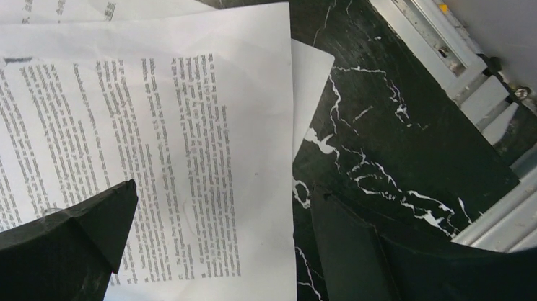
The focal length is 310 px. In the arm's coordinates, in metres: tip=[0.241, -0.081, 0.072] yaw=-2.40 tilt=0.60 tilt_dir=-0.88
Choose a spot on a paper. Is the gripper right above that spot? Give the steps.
Paper: at (78, 107)
Spot straight below the gripper: (221, 154)
Offset right in the picture ≈ -0.088 m
Offset up in the picture ≈ 0.032 m
Picture right, in the arm's axes = (cos(yaw), sin(yaw)) = (cos(-2.40), sin(-2.40)) = (-0.737, -0.675)
Picture up, in the arm's axes = (-sin(yaw), cos(yaw)) = (0.675, -0.737)
Move = offset right × picture right + offset up × picture up = -0.088 × (-0.737, -0.675) + 0.032 × (0.675, -0.737) = (0.086, 0.036) m
Target = tip + move = (0.241, -0.081) + (0.086, 0.036) = (0.327, -0.045) m
Distance to move = √(0.086² + 0.036²) = 0.093 m
Lined up (within 0.02 m)? 0.093 ≥ 0.02, so no
